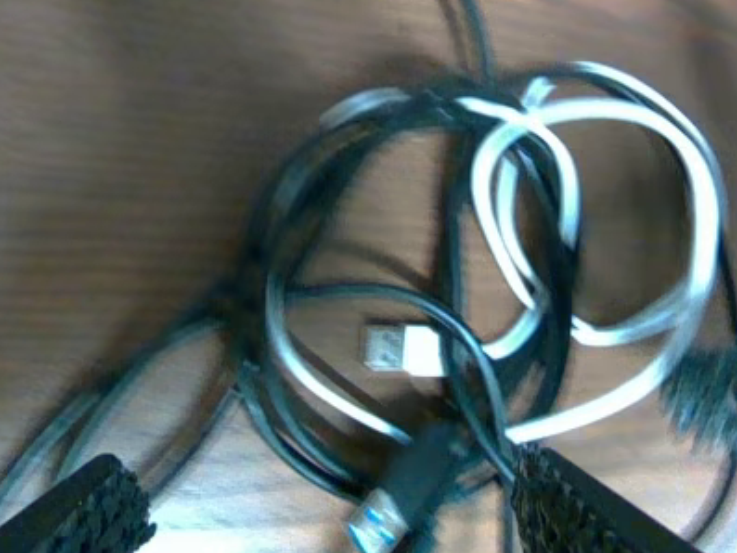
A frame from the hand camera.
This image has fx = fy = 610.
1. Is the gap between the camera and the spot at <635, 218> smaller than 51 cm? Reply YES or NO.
YES
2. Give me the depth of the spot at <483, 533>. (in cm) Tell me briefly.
In this image, the depth of the spot at <483, 533> is roughly 19.7 cm.
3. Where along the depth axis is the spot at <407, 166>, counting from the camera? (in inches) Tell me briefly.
Looking through the camera, the spot at <407, 166> is about 7.6 in away.
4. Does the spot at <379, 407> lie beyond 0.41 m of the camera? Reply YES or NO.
NO
